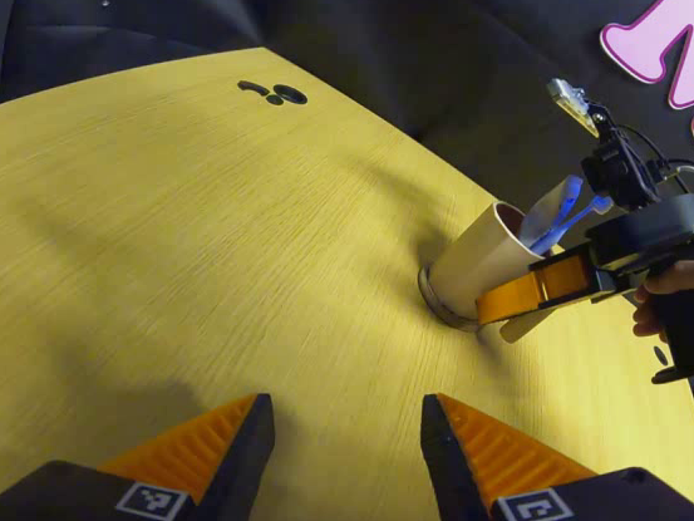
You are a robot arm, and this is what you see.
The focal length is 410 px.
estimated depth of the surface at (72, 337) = 18.2 centimetres
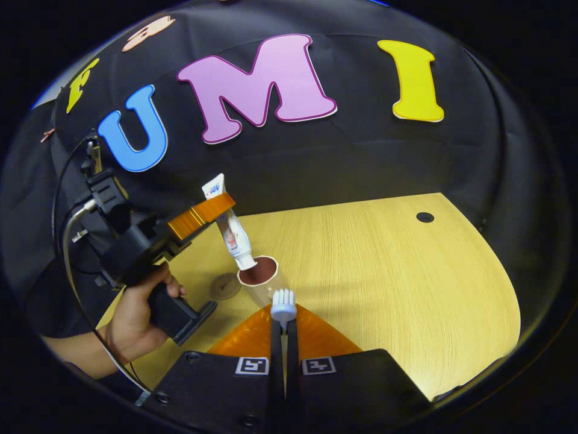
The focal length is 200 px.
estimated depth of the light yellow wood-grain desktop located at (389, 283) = 30.1 centimetres
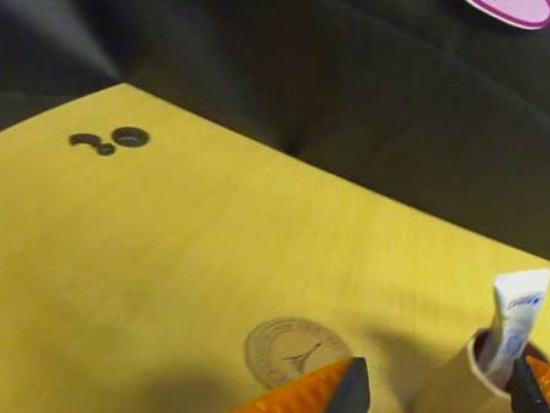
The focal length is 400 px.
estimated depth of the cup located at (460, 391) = 21.7 centimetres
